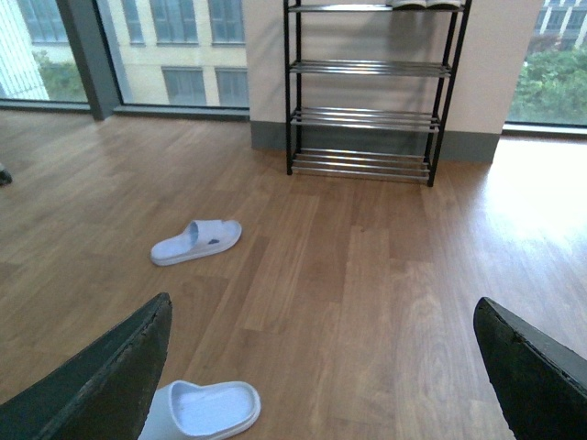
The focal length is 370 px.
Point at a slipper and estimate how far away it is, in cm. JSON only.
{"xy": [204, 237], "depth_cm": 92.7}
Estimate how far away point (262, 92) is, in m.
1.42
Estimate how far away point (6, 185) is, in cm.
127.9
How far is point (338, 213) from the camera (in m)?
1.11
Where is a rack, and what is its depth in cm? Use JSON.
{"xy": [368, 164], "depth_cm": 138.4}
